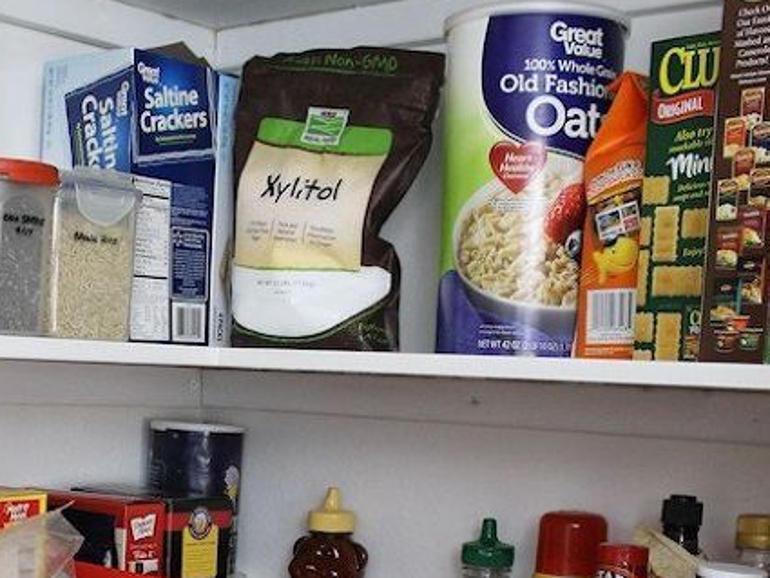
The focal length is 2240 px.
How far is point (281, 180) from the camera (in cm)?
170.8
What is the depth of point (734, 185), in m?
1.41
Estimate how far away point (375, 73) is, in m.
1.69
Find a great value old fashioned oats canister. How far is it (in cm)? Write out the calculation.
Location: (520, 171)
Opposite edges: (495, 352), (542, 8)
Size in pixels = √((542 − 495)² + (352 − 8)²) = 347 px
Actual size ≈ 23.8 cm
Depth = focal length × actual size / size in pixels = 2240 × 23.8 / 347 = 153.6 cm
